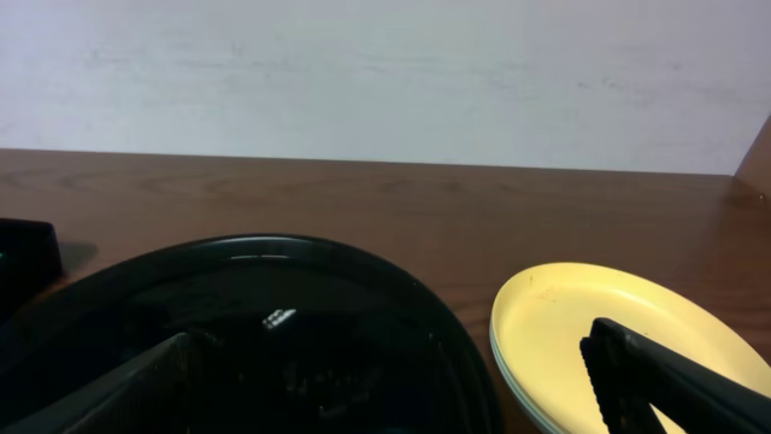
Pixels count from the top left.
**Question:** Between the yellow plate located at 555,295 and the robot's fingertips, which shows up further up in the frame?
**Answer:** The yellow plate located at 555,295

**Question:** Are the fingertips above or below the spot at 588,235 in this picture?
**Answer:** Below

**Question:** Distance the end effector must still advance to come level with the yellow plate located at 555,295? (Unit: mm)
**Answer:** 214 mm

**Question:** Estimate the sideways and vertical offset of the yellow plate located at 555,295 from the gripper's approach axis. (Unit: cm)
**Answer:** Right 15.3 cm, down 13.7 cm

